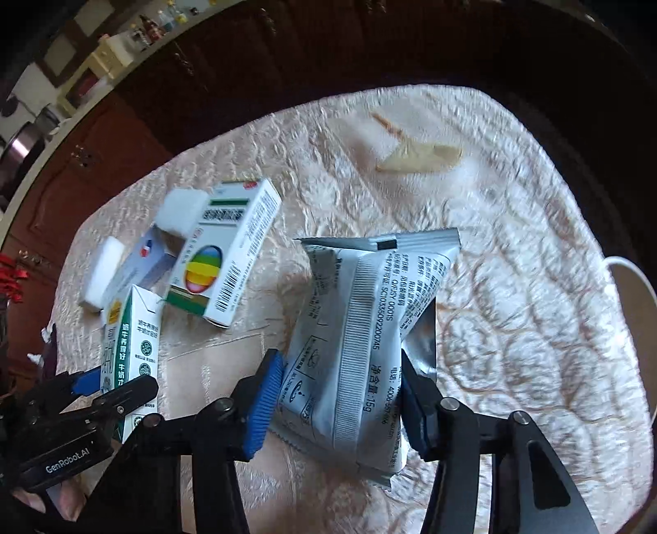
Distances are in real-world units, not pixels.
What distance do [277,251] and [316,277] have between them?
0.213 feet

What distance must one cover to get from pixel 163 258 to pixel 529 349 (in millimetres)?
283

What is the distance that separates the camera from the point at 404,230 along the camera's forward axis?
15.6 cm

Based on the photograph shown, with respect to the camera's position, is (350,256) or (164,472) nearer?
(164,472)

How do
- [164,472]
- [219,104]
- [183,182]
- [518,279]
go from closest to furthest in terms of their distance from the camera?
[164,472]
[518,279]
[183,182]
[219,104]

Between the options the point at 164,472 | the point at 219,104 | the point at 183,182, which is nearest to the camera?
the point at 164,472

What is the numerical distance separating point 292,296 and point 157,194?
271 mm

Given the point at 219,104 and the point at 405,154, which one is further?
the point at 219,104

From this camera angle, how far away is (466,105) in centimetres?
18.5

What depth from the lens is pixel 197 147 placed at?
0.922 feet

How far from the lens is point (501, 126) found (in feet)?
0.532

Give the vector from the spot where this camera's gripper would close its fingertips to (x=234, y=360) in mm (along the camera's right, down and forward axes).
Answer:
(-63, 8, 23)

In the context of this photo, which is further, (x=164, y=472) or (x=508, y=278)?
(x=508, y=278)

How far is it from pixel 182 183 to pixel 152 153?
1.155 metres

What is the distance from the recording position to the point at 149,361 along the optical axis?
0.154 metres

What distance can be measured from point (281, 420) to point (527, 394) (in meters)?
0.134

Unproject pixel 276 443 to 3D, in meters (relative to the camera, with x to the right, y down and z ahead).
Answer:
(-0.031, 0.087, 0.125)

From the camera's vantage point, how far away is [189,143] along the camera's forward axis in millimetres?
1049

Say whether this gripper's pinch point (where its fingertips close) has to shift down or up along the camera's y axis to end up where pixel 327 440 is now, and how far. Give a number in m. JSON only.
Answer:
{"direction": "down", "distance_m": 0.028}

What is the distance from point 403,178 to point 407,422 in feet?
0.529

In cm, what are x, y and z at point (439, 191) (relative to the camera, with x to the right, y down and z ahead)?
(7.7, -7.1, 15.8)

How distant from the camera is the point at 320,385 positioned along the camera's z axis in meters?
0.102

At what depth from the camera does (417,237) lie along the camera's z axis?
110 millimetres

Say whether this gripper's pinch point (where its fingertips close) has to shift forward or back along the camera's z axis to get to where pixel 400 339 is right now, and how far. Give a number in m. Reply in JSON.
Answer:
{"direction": "back", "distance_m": 0.031}

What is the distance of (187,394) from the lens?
0.496 feet

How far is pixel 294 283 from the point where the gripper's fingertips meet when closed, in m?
0.058

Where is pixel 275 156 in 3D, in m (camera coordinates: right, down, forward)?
(-0.053, -0.131, 0.218)
